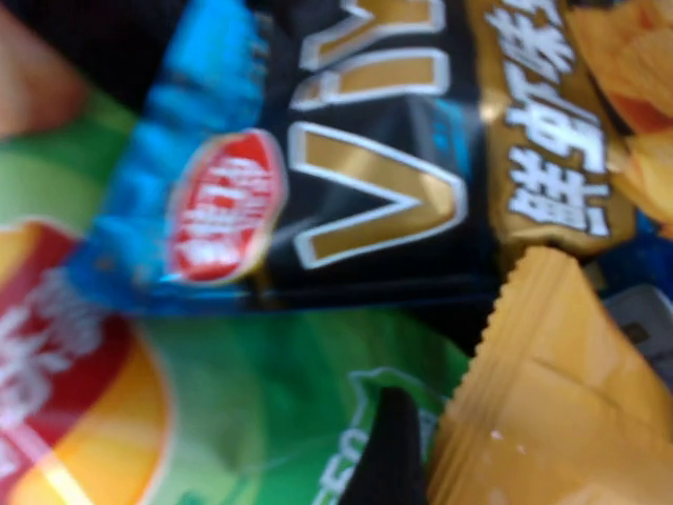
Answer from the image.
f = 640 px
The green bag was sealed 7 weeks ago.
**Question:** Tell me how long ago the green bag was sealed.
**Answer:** The green bag was sealed 7 weeks ago.

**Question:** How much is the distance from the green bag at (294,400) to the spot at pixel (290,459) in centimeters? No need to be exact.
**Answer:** around 1cm

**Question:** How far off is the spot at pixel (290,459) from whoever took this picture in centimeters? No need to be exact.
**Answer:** around 12cm

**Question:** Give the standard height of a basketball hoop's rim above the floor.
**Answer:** 10 feet (about 3.05 m)

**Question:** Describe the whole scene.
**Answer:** This is a close, slightly blurry view of colourful packets piled together. A black and blue packet with large gold letters and Chinese writing lies across the top, above a green bag with a red and yellow design. A plain yellow-orange packet is at the lower right, and a dark shape pokes in at the bottom.

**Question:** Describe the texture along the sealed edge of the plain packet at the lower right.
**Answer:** The sealed edge is crimped with fine ridges and has a jagged, zigzag border.

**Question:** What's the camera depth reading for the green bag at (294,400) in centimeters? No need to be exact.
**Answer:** around 13cm

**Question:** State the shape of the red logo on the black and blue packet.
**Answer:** Oval

